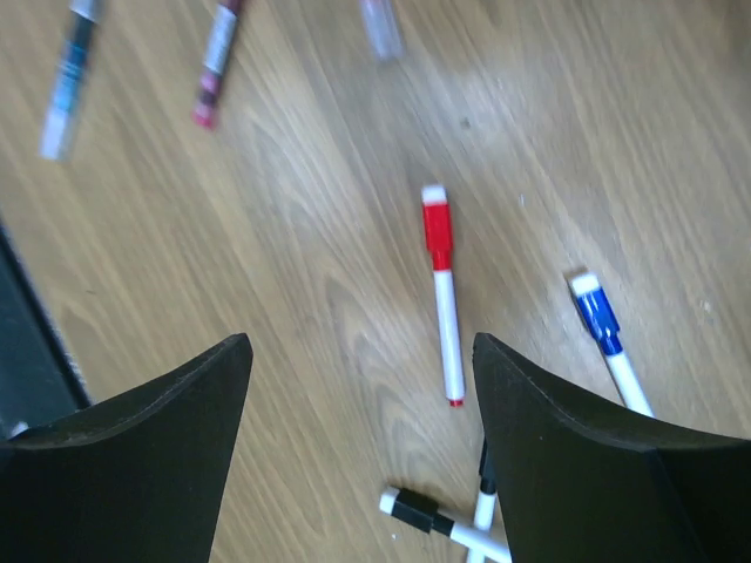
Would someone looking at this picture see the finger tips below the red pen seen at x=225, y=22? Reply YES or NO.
YES
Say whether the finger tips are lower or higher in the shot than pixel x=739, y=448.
higher
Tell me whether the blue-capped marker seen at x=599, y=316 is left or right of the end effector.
right
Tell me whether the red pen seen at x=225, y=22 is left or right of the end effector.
left
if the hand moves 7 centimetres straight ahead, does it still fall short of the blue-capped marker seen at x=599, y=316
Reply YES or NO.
NO
